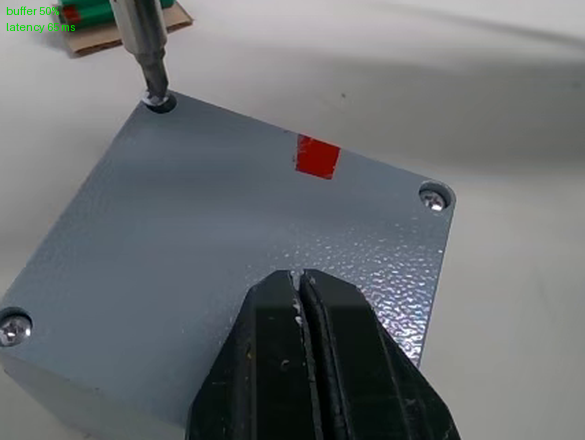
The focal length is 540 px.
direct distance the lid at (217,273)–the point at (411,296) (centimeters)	4
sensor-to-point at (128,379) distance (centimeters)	8
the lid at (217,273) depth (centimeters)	10
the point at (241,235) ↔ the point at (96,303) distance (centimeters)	3
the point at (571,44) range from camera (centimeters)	22
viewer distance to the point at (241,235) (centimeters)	10
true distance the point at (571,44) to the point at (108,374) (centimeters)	22
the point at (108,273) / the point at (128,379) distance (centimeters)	2
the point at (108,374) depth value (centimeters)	8
